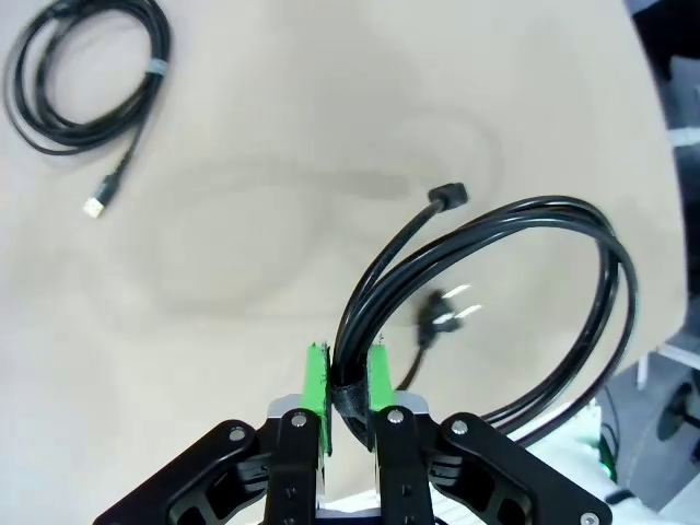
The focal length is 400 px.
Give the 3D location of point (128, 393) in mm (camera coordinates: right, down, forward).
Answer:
(-185, 103, 285)

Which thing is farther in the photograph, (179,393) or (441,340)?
(441,340)

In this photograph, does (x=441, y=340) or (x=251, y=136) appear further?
(x=441, y=340)

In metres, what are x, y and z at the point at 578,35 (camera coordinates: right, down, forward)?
(0.242, -0.248, 0.318)

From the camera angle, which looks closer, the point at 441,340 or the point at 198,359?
the point at 198,359

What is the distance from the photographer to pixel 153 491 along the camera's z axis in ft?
0.251

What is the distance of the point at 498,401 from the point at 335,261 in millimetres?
207

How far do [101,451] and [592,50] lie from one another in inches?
24.92

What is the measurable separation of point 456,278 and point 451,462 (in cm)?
23.9

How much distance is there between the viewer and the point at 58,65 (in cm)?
23.7

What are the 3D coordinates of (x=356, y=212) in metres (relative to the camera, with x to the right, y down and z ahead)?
(0.005, -0.043, 0.300)

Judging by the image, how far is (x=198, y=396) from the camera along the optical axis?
29.6 cm

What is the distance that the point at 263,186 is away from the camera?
28.5cm

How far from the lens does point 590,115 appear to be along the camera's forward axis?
1.083 feet

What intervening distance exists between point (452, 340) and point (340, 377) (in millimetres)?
201

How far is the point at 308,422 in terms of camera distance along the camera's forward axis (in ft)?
0.348

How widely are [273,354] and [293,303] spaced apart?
0.044 m

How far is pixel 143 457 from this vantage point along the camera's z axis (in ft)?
0.962

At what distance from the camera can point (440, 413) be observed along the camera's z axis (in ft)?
1.106

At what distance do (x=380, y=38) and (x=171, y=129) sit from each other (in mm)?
180

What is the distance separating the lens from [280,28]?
27.0 centimetres
